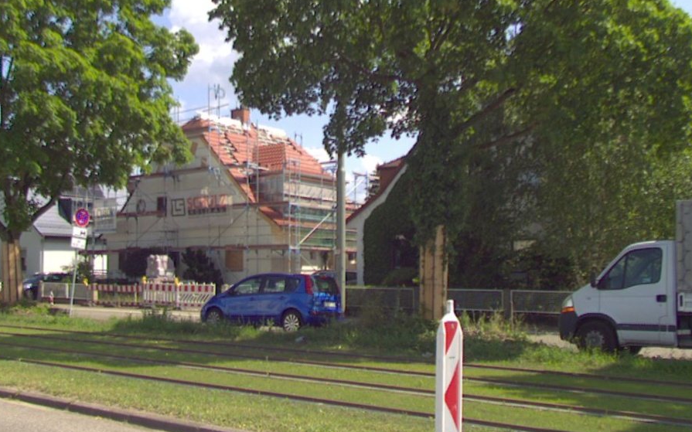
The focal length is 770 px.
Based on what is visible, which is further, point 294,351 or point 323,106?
point 323,106

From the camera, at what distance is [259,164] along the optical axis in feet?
134

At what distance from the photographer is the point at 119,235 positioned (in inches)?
1713

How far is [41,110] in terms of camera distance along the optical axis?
79.2 feet

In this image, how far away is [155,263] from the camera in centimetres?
3585

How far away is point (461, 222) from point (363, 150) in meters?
3.81

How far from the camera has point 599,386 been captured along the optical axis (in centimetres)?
1084

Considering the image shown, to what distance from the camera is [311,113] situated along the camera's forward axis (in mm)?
19591

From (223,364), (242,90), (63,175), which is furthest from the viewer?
(63,175)

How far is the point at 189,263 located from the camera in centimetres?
3798

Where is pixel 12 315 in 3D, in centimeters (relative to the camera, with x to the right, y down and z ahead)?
(-1105, 321, 2435)

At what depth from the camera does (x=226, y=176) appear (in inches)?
1533

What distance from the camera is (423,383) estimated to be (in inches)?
425

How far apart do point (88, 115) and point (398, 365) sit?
1905 centimetres

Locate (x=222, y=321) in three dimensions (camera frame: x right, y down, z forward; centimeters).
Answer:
(-307, 251, 1871)

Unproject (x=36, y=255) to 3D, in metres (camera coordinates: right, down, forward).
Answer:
(-20.09, 2.46, 48.05)

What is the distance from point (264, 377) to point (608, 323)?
23.4 ft

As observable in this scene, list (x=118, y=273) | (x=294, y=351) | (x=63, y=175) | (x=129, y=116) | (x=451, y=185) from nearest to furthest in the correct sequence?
(x=294, y=351), (x=451, y=185), (x=129, y=116), (x=63, y=175), (x=118, y=273)

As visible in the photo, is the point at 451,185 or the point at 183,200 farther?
the point at 183,200

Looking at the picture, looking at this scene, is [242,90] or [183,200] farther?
[183,200]

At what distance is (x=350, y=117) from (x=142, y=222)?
78.6 ft

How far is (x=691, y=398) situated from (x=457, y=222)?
297 inches

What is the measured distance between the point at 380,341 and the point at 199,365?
4.18m
